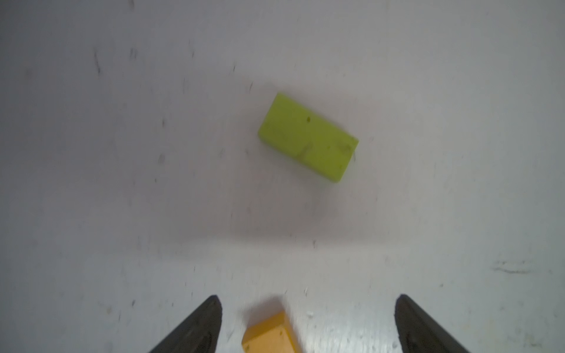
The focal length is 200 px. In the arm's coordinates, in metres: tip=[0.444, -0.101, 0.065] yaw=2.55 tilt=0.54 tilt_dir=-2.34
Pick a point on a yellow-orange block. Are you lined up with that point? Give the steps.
Yellow-orange block: pixel (269, 337)
Going straight down, the gripper lands at: (292, 269)
Offset right in the picture ~ -0.016 m
Offset up in the picture ~ -0.037 m
Picture right, in the arm's axes = (cos(yaw), sin(yaw)) = (cos(2.55), sin(2.55)) = (-0.830, 0.558)
Picture up, in the arm's axes = (-sin(yaw), cos(yaw)) = (-0.558, -0.830)
Move = offset right * picture right + offset up * picture up = -0.016 * (-0.830, 0.558) + (-0.037) * (-0.558, -0.830) = (0.034, 0.022) m
Goal = tip + move = (0.444, -0.101) + (0.034, 0.022) = (0.478, -0.079) m
Length of the move = sqrt(0.034**2 + 0.022**2) = 0.040 m
Lined up (within 0.02 m)? 0.040 >= 0.02, so no
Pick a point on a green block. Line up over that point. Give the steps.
Green block: pixel (295, 130)
Going straight down, the gripper lands at: (292, 269)
Offset right in the picture ~ 0.001 m
Offset up in the picture ~ 0.086 m
Picture right, in the arm's axes = (cos(yaw), sin(yaw)) = (cos(2.55), sin(2.55)) = (-0.830, 0.558)
Picture up, in the arm's axes = (-sin(yaw), cos(yaw)) = (-0.558, -0.830)
Move = offset right * picture right + offset up * picture up = 0.001 * (-0.830, 0.558) + 0.086 * (-0.558, -0.830) = (-0.049, -0.071) m
Goal = tip + move = (0.444, -0.101) + (-0.049, -0.071) = (0.395, -0.172) m
Length of the move = sqrt((-0.049)**2 + (-0.071)**2) = 0.086 m
Already lined up (within 0.02 m)? 0.086 >= 0.02, so no
